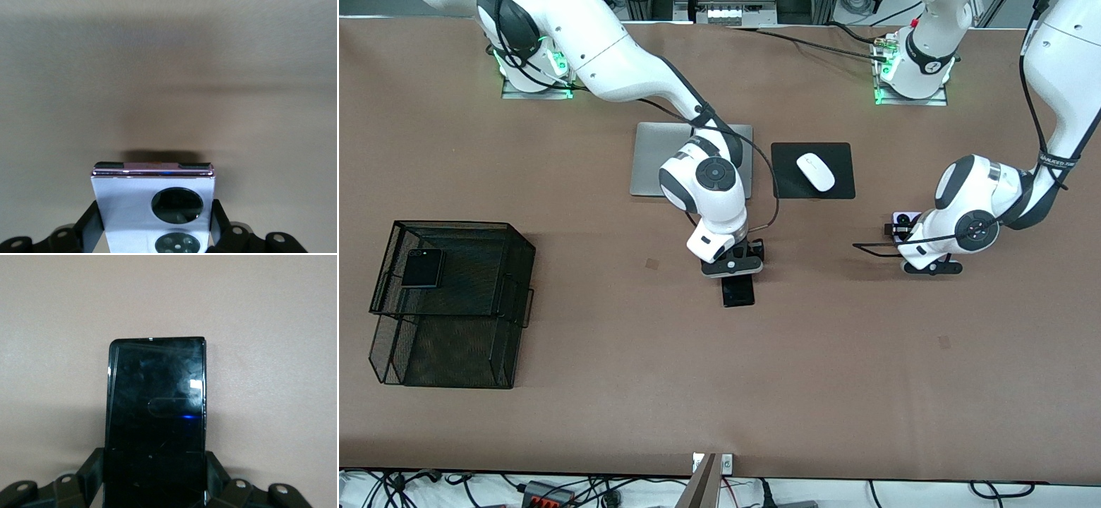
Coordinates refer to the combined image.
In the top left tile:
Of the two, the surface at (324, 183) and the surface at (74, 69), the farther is the surface at (324, 183).
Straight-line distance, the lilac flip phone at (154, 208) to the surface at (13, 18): 13.2 centimetres.
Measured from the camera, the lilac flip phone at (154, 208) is 12.8 centimetres away.
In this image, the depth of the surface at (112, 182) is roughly 12.3 centimetres.
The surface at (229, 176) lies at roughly 15.1 centimetres from the camera.
